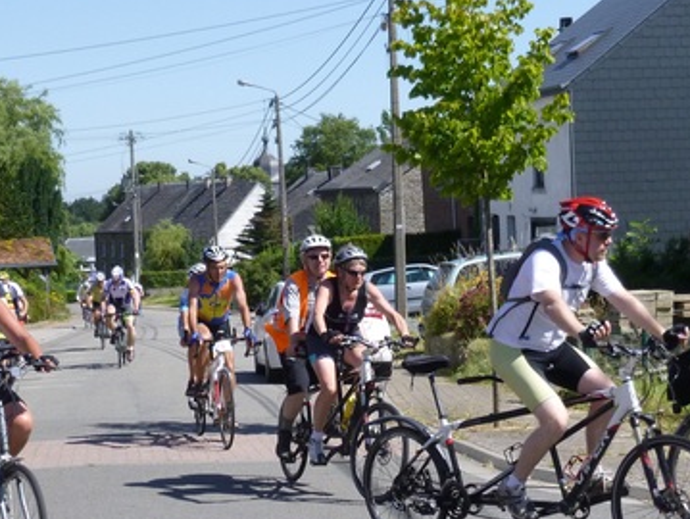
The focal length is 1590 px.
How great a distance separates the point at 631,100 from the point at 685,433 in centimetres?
3716

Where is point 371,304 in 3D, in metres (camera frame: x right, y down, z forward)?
(0.20, 0.33, 11.75)

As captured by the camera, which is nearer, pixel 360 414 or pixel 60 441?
pixel 360 414

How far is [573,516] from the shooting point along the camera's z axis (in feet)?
27.1

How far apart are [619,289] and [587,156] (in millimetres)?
36880

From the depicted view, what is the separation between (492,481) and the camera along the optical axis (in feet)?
27.9

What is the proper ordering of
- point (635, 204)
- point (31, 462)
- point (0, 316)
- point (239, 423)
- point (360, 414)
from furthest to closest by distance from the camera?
point (635, 204) > point (239, 423) > point (31, 462) > point (360, 414) > point (0, 316)

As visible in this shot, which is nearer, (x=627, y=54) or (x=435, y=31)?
(x=435, y=31)

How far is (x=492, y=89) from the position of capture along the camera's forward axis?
17.4 metres

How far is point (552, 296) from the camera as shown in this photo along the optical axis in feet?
26.0

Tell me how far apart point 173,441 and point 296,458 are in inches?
157

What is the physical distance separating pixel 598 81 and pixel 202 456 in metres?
32.2

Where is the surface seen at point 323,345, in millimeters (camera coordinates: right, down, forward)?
(-150, 608, 11331)

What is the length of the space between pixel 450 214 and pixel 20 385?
40245mm

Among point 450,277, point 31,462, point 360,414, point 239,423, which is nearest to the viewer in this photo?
point 360,414

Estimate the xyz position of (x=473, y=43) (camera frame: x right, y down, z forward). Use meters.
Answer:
(1.40, -2.35, 17.36)

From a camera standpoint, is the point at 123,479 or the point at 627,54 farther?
the point at 627,54

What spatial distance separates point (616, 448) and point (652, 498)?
15.0ft

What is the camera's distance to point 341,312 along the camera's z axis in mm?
11479

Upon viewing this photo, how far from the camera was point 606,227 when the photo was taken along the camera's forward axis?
320 inches

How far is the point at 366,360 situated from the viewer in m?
11.0

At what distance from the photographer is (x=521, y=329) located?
824 centimetres

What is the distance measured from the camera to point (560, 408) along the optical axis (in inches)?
316
